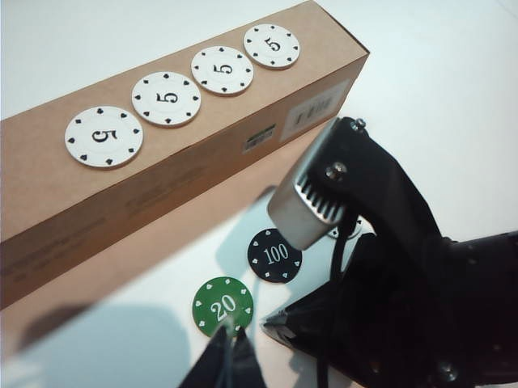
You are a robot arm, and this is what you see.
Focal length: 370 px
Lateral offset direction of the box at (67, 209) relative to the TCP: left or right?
left
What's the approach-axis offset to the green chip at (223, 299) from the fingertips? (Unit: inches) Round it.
4
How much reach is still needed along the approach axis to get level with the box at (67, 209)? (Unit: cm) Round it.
9
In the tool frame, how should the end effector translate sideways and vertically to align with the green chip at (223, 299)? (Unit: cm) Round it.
left by 2 and down by 9
